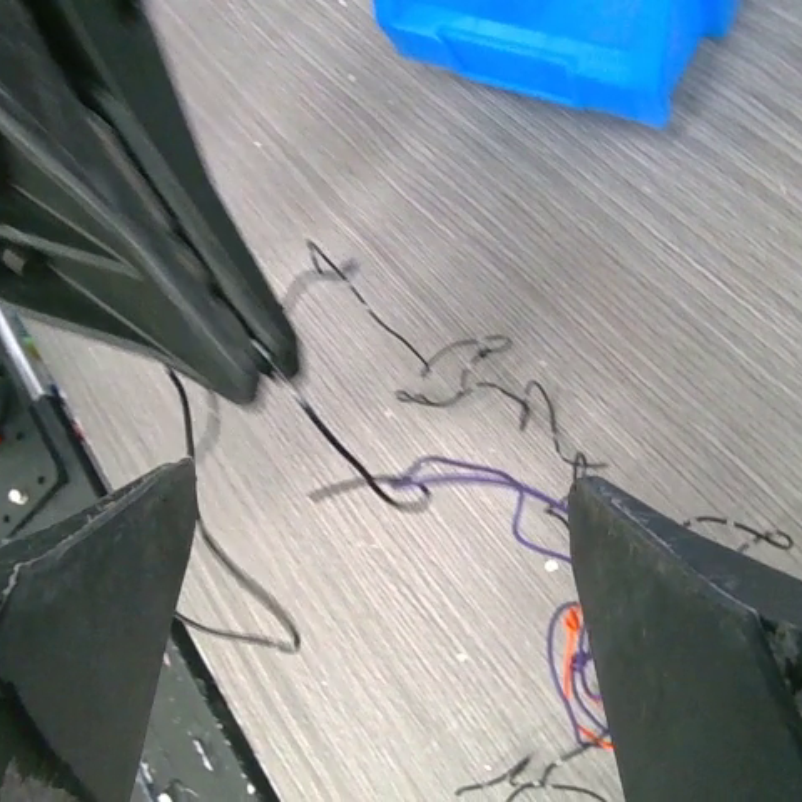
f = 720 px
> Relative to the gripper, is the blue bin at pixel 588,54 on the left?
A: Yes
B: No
B
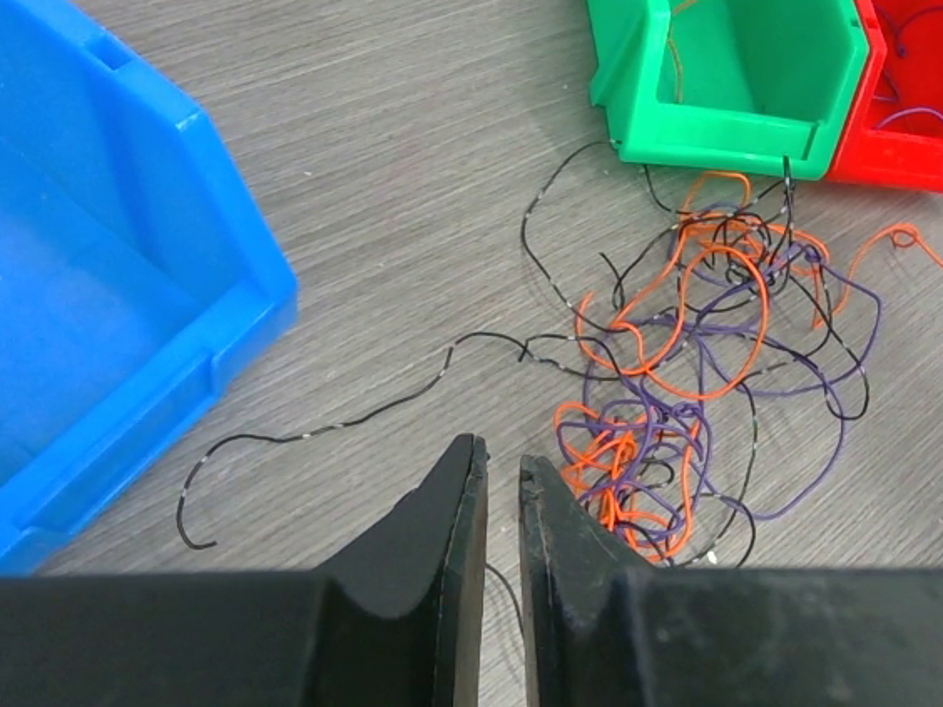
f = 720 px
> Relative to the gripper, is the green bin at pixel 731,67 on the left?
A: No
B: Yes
A
